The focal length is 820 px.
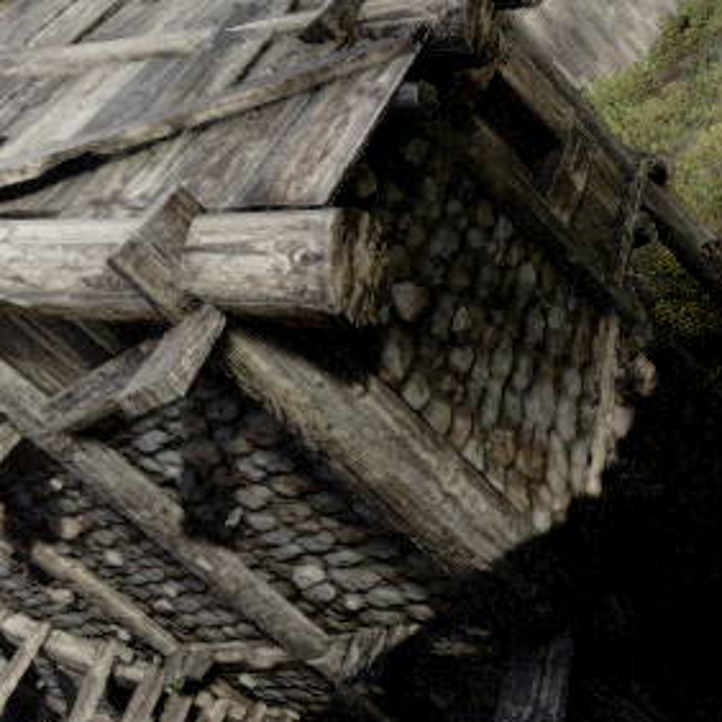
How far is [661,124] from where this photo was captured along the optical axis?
15.2 m

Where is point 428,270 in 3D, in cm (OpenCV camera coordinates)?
(46, -64, 550)

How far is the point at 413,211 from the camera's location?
5.58 meters

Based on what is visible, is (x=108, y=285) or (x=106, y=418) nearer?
(x=108, y=285)

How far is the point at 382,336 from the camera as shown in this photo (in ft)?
16.4

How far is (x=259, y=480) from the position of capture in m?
5.50

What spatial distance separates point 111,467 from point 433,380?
254cm

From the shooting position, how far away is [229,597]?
670cm

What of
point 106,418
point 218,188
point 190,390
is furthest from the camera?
point 106,418

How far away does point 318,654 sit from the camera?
6876mm

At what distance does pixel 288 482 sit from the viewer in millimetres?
5394

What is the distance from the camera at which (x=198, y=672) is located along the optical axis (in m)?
8.09

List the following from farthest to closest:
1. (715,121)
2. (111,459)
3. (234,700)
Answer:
(715,121), (234,700), (111,459)

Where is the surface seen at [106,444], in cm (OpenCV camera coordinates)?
(-185, 57, 606)

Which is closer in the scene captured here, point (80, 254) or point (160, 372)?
point (160, 372)

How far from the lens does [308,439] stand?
4605 mm

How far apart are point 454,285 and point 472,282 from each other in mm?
191

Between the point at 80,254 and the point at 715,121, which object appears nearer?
the point at 80,254

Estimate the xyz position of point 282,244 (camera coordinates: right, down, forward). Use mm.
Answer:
(-366, -561, 3809)

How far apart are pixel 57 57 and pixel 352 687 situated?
5.66 metres

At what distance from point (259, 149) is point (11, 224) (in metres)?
1.54

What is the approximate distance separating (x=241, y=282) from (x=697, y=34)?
16.4 m

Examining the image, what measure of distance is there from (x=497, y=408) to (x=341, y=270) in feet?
6.77
